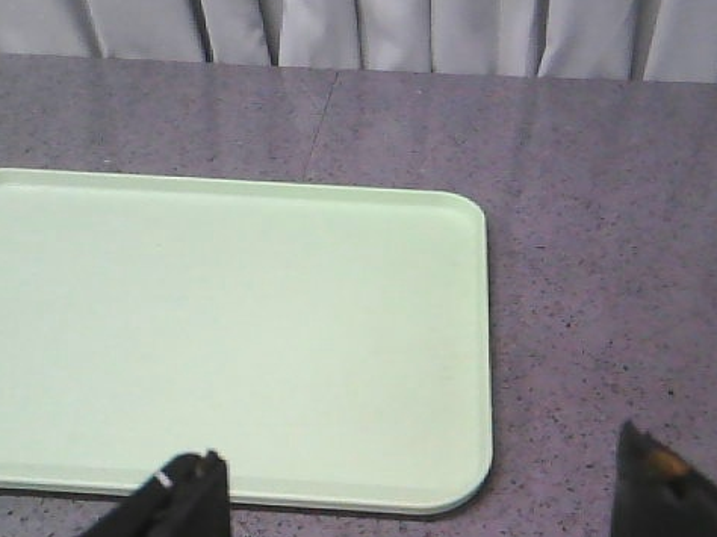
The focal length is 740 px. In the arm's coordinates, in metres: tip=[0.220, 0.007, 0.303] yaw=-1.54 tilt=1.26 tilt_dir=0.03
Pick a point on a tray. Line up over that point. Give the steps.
Tray: pixel (120, 321)
Where the gripper would land: below the picture
Gap right in the picture ≈ -0.170 m
Gap up in the picture ≈ 0.258 m
Picture right, in the arm's axes = (cos(yaw), sin(yaw)) = (cos(-1.54), sin(-1.54)) = (0.031, -1.000)
Picture up, in the arm's axes = (-sin(yaw), cos(yaw)) = (1.000, 0.031)
Move = gap right * picture right + gap up * picture up = -0.170 * (0.031, -1.000) + 0.258 * (1.000, 0.031) = (0.253, 0.178) m
New position = tip + move = (0.220, 0.007) + (0.253, 0.178) = (0.473, 0.185) m
Length of the move = sqrt(0.253^2 + 0.178^2) = 0.309 m
Already lined up (within 0.02 m)? 0.309 >= 0.02, so no
